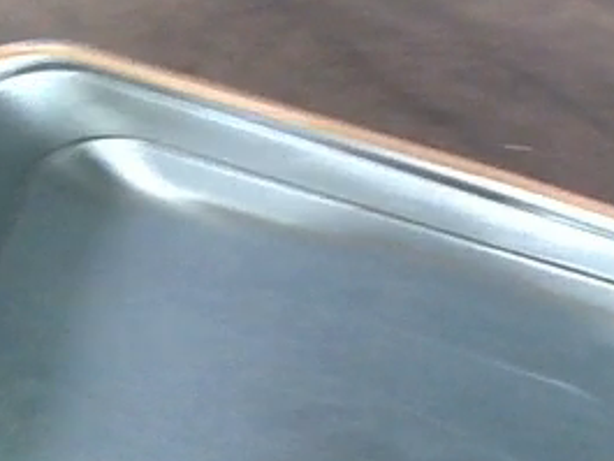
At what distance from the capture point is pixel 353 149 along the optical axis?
0.524ft

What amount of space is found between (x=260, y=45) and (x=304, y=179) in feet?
0.13

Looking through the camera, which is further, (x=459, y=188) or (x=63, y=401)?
(x=63, y=401)

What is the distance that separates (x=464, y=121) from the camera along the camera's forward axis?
0.21m

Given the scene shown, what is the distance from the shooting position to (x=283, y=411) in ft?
0.65

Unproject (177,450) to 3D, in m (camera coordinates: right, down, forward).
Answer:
(-0.026, 0.046, 0.196)

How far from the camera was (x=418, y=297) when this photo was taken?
20.0 centimetres

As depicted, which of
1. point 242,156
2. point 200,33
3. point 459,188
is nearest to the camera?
point 459,188

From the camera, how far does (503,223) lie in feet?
0.58

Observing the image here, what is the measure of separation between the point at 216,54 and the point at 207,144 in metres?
0.04

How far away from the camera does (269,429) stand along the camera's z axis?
0.643ft

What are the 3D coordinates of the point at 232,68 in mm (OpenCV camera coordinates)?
(-16, -37, 215)

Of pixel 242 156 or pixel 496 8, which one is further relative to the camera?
pixel 496 8

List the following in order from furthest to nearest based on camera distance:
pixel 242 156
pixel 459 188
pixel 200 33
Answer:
1. pixel 200 33
2. pixel 242 156
3. pixel 459 188

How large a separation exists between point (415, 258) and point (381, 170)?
0.120ft

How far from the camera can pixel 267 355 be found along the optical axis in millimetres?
199

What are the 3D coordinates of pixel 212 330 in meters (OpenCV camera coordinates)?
(-0.020, 0.021, 0.200)

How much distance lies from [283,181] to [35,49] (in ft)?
0.20

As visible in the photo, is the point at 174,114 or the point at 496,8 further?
the point at 496,8

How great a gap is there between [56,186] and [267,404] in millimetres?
65

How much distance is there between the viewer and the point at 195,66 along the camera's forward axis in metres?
0.21

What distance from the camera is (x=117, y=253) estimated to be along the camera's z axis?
0.668 feet

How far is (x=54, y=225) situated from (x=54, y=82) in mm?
47
